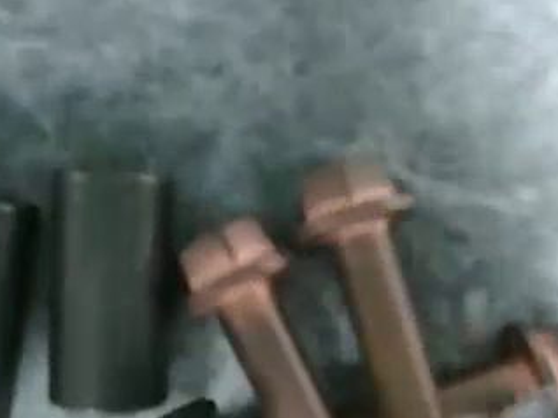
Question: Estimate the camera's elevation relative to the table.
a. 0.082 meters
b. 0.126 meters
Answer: b

